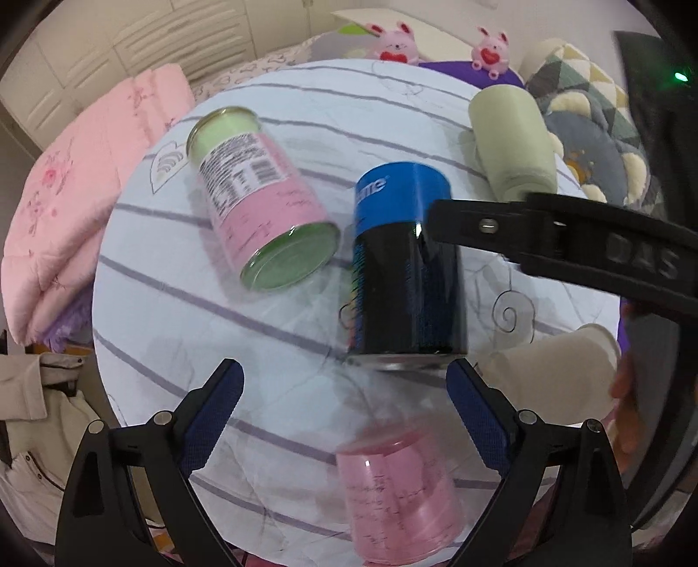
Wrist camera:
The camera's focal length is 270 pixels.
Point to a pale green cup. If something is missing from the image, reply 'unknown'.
<513, 140>
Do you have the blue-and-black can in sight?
yes
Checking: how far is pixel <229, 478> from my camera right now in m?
0.139 meters.
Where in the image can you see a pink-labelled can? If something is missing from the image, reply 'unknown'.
<262, 201>
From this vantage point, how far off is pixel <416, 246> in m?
Depth: 0.125 meters.
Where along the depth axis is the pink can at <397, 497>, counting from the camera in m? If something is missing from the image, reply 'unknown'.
0.091 meters or so.
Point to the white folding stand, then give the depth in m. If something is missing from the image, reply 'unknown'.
unknown
